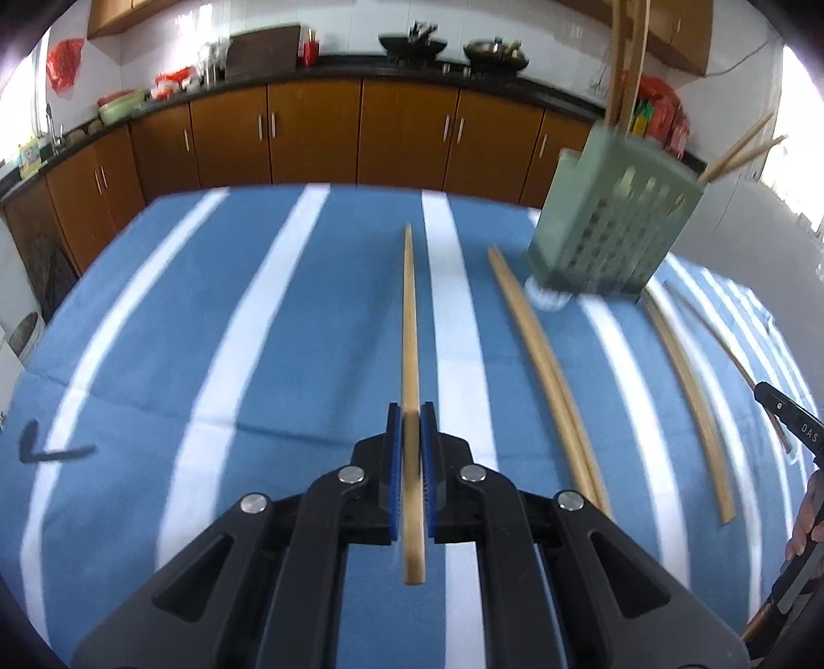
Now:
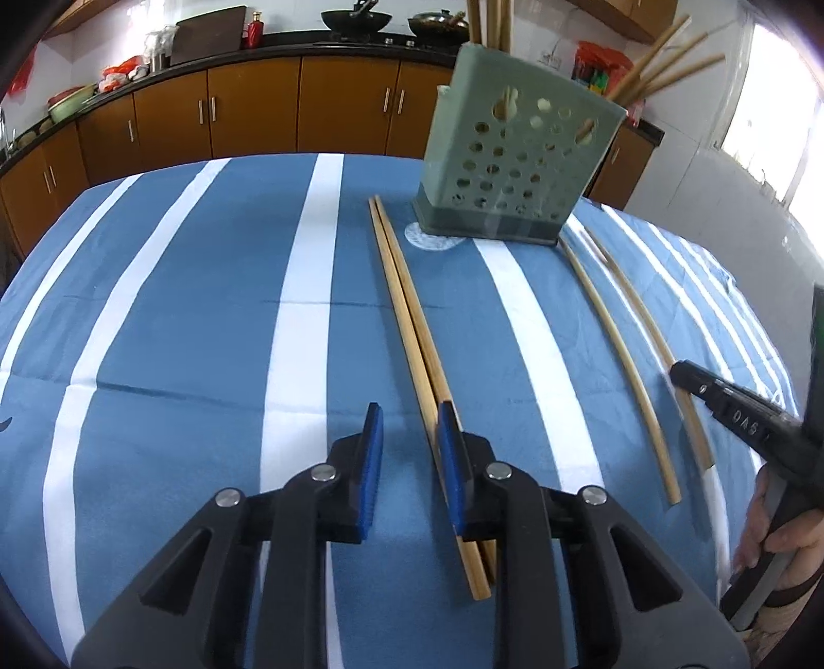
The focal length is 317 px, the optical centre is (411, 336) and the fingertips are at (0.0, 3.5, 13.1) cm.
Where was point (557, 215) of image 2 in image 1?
[643, 274]
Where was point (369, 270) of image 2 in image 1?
[506, 326]
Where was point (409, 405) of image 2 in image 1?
[554, 449]
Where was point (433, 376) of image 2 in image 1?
[577, 426]
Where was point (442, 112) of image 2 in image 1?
[565, 180]
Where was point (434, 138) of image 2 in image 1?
[553, 202]
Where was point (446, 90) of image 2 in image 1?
[572, 161]
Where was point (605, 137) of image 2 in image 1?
[690, 209]
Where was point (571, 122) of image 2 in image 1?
[668, 197]
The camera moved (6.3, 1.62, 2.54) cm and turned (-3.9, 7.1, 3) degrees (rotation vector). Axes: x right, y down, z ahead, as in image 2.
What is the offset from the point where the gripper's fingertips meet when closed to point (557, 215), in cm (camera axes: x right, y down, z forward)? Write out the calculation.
In image 1: (643, 274)
Lens distortion: large, but it mostly cancels out here
With the camera's turn undone = (643, 274) rotated by (3.9, -7.1, -3) degrees = (587, 247)
Shift in y = 247 - 215 = 32 px
Pixels from centre = 247 - 336 = -89 px
Depth = (focal length * move down - pixels from centre * move ahead) / shift = (317 * 1.62 - (-89) * 2.54) / 32 = (513.54 - (-226.06)) / 32 = 739.6 / 32 = 23.1 cm
Right of the camera ≈ 12.2 cm
Down from the camera ≈ -10.1 cm
Offset = (right, down, depth) - fingertips = (12.2, -10.1, 23.1) - (0.0, 3.5, 13.1) = (12.2, -13.6, 10.0) cm
Between the fingers? no
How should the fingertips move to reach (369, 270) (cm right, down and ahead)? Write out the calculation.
In image 1: (506, 326)
Lens distortion: small
With the camera's turn undone = (506, 326) rotated by (3.9, -7.1, -3) degrees = (464, 301)
Shift in x = 464 - 369 = 95 px
Pixels from centre = 464 - 411 = 53 px
Depth = (focal length * move right - pixels from centre * move ahead) / shift = (317 * 6.3 - 53 * 2.54) / 95 = (1997.1 - 134.62) / 95 = 1862.48 / 95 = 19.6 cm
Right of the camera = (x - centre x) * depth / focal length = (369 - 411) * 19.6 / 317 = -2.6 cm
Down from the camera = (y - centre y) * depth / focal length = (270 - 336) * 19.6 / 317 = -4.1 cm
Offset = (right, down, depth) - fingertips = (-2.6, -4.1, 19.6) - (0.0, 3.5, 13.1) = (-2.6, -7.6, 6.5) cm
Between the fingers? no
